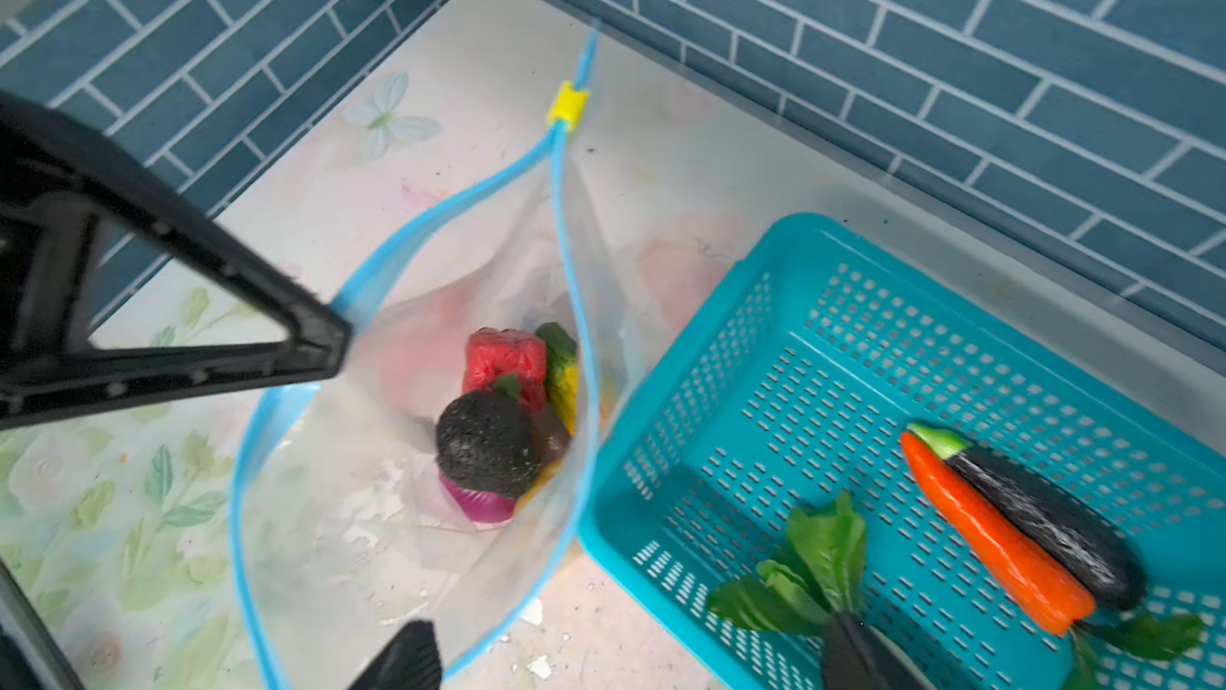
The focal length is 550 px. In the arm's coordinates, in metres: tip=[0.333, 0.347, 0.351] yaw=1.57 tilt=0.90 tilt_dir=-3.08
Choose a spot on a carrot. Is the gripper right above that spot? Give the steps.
Carrot: pixel (994, 538)
Going straight down, the gripper lands at: (647, 613)
Gap right in the picture ≈ 0.234 m
Gap up in the picture ≈ 0.040 m
Picture right, in the arm's axes = (cos(yaw), sin(yaw)) = (cos(1.57), sin(1.57)) = (0.001, 1.000)
Picture up, in the arm's axes = (-sin(yaw), cos(yaw)) = (-1.000, 0.001)
Move = gap right × picture right + gap up × picture up = 0.234 × (0.001, 1.000) + 0.040 × (-1.000, 0.001) = (-0.040, 0.234) m
New position = tip + move = (0.333, 0.347) + (-0.040, 0.234) = (0.293, 0.581) m
Distance to move = √((-0.040)² + 0.234²) = 0.237 m
Lined up (within 0.02 m)? 0.237 ≥ 0.02, so no
